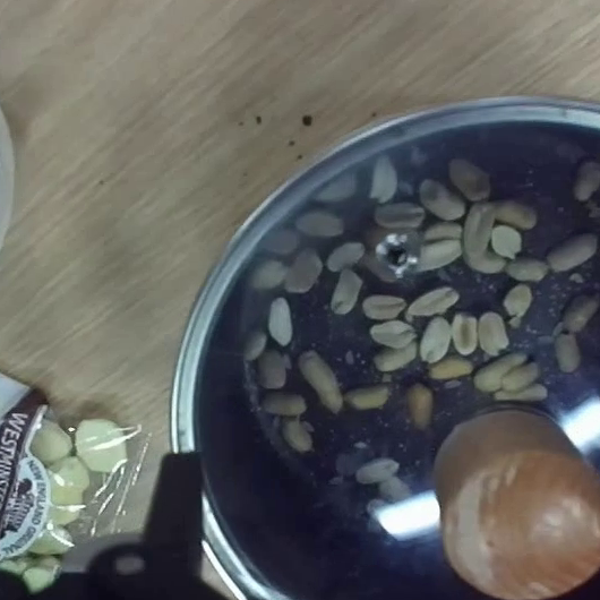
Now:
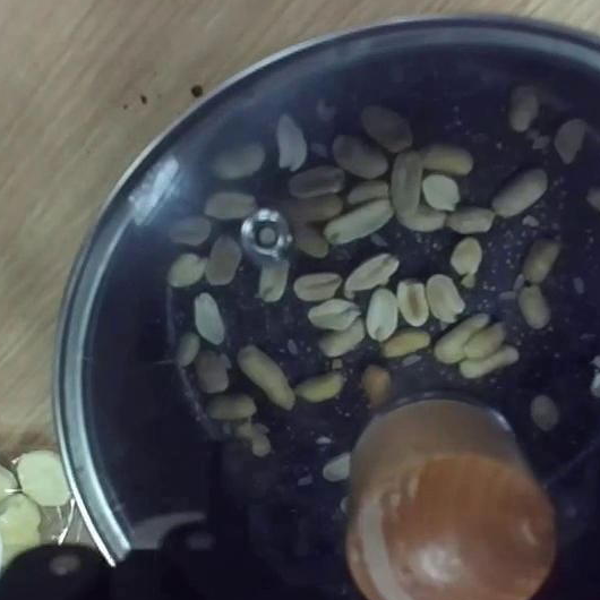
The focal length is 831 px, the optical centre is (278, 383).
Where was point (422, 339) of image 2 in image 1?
[466, 367]
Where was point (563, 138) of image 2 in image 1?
out of view
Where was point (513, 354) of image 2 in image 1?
[542, 392]
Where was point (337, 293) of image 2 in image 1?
[400, 316]
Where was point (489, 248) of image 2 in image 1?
[537, 296]
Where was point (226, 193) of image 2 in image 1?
[319, 213]
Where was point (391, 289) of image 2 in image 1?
[447, 318]
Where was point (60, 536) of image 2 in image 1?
[101, 502]
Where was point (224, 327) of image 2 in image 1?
[292, 331]
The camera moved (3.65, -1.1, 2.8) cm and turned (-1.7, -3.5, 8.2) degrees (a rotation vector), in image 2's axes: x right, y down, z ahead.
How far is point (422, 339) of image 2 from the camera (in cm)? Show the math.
Match in image 1: (466, 367)
Lens distortion: small
With the camera's turn undone = (466, 367) rotated by (1.7, 3.5, -8.2) degrees = (514, 311)
Disparity in x = 514 - 422 = 92 px
Pixels from centre = 514 - 278 = 236 px
Depth = (focal length * move right - pixels from centre * move ahead) / disparity = (831 * 3.65 - 236 * 2.8) / 92 = (3033.15 - 660.8) / 92 = 2372.35 / 92 = 25.8 cm
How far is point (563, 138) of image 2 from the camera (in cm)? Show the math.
Match in image 1: out of view, so can't triangulate
Depth by eye ≈ 23.1 cm
